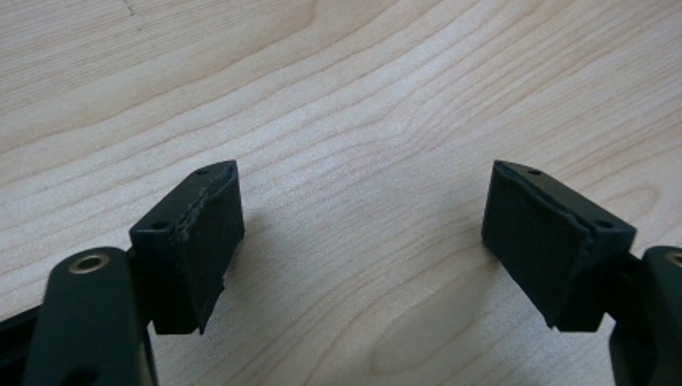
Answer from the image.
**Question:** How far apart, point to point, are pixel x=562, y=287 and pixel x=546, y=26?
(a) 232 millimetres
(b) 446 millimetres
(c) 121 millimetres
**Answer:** (c) 121 millimetres

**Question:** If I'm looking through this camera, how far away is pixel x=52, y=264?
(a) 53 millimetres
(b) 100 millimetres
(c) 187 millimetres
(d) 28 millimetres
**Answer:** (b) 100 millimetres

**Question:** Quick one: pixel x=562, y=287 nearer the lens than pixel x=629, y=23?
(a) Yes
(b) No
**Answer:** (a) Yes

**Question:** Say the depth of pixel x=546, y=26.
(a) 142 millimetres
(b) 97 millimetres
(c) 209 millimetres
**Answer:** (a) 142 millimetres

